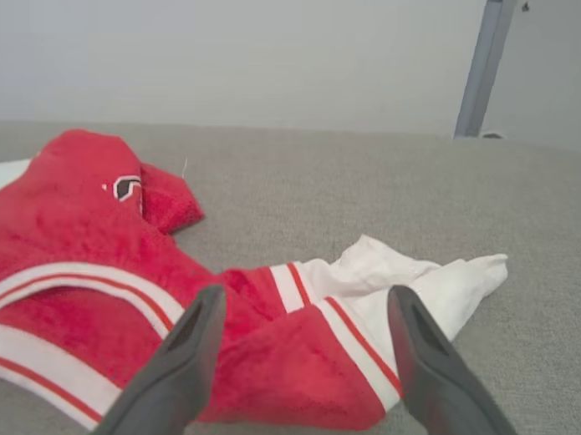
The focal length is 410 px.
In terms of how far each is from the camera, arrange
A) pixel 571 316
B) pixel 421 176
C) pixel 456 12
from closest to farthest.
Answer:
1. pixel 571 316
2. pixel 421 176
3. pixel 456 12

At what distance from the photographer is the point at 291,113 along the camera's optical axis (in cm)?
61.2

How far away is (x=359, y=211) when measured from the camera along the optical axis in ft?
0.99

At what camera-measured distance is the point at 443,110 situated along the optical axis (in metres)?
0.59

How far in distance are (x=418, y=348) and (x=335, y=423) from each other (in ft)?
0.34

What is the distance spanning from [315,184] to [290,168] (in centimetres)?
3.2

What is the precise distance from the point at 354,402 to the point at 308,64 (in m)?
0.49

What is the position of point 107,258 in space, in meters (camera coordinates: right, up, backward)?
(-0.093, -0.021, -0.211)

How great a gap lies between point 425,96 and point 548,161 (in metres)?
0.24

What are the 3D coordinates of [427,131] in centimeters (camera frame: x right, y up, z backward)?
(20.4, 12.8, -61.0)

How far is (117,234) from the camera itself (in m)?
0.22

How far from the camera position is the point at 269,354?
0.543 feet

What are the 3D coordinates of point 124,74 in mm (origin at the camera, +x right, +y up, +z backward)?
(-236, 204, -595)

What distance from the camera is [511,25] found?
1.768 ft

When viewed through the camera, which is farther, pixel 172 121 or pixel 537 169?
pixel 172 121

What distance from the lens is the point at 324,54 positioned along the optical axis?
1.819ft

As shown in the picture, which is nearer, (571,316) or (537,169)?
(571,316)

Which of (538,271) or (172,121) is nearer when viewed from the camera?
(538,271)

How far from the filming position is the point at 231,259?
0.875ft

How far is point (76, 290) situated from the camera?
0.660 feet

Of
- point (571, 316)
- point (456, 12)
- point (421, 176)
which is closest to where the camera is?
point (571, 316)

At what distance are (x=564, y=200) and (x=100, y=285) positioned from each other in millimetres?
336

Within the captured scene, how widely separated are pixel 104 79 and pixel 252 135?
0.33 metres
